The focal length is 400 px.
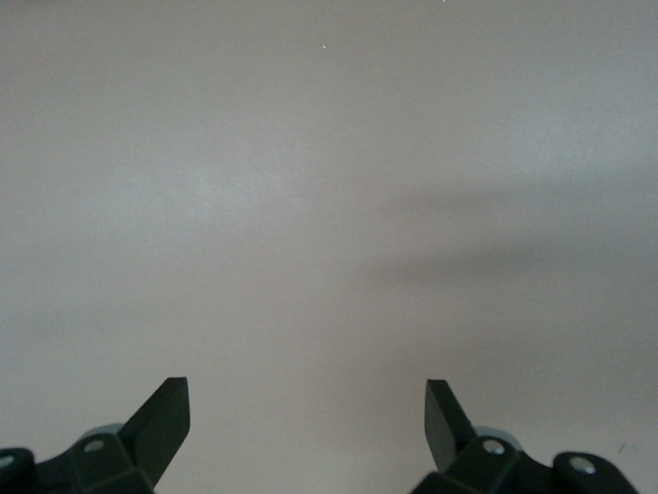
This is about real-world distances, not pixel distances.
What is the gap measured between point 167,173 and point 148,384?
33.7 centimetres

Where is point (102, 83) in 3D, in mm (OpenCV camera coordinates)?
(-295, -213, 526)

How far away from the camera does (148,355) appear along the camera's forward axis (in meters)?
0.576

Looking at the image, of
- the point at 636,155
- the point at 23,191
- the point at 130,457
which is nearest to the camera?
the point at 130,457

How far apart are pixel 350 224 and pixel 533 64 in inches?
11.66

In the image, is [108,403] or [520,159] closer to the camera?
[520,159]

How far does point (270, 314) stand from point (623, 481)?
494 mm

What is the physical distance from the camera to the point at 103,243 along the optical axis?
0.556m

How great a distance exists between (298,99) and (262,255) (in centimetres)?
20.8

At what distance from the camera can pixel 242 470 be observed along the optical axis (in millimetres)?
591

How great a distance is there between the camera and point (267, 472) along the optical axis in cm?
58.9

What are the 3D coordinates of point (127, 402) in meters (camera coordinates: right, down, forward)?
(-0.315, 0.242, 0.623)

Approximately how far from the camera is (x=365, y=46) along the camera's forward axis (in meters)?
0.500

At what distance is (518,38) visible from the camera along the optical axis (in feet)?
1.593

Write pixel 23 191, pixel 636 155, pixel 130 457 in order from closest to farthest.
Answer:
pixel 130 457 → pixel 636 155 → pixel 23 191

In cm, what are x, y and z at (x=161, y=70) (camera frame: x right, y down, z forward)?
(-21.5, -22.7, 51.9)

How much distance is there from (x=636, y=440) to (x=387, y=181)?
49.8cm

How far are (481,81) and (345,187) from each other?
8.31 inches

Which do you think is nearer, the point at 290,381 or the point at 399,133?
the point at 399,133

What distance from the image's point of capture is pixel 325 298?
54.7 centimetres

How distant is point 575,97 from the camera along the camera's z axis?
48.8 cm

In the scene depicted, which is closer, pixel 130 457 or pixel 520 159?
pixel 130 457

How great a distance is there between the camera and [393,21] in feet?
1.626
